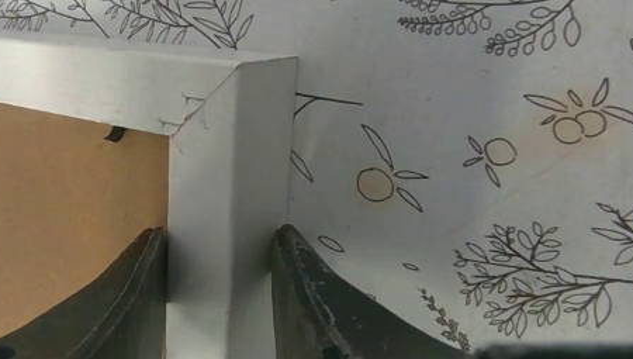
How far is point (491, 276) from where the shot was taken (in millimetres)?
134

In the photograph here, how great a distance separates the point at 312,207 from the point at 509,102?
1.98 inches

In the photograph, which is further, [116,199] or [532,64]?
[116,199]

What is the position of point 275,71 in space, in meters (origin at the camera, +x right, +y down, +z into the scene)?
(-0.009, -0.024, 0.133)

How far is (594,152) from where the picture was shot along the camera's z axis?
12.1cm

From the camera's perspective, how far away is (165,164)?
5.57 inches

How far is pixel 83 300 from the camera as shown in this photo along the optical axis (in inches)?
3.64

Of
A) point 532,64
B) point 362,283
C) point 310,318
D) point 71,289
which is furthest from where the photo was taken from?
point 71,289

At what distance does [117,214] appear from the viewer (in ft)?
0.50

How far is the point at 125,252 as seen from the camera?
0.12 meters

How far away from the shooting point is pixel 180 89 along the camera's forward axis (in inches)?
5.01

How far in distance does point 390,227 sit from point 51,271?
10.0cm

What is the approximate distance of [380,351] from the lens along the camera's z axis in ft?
0.25

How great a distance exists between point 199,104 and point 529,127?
2.58 inches

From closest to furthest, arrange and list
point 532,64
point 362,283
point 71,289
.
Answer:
1. point 532,64
2. point 362,283
3. point 71,289

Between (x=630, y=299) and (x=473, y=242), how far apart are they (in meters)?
0.03

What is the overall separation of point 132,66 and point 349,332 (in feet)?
0.26

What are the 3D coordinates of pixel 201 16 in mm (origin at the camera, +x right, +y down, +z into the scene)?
(-29, -41, 151)

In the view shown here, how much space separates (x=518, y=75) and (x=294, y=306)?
0.06 metres

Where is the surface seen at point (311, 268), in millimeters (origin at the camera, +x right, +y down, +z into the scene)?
(-1, 16, 114)

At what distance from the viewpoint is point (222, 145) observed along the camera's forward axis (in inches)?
4.95

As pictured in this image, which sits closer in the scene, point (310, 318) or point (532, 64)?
point (310, 318)

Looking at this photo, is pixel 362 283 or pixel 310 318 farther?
pixel 362 283
